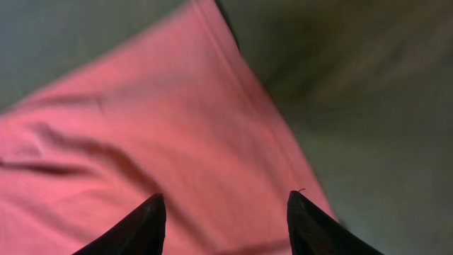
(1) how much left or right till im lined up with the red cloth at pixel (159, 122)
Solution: 6.1 cm left
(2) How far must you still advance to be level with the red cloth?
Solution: 12.3 cm
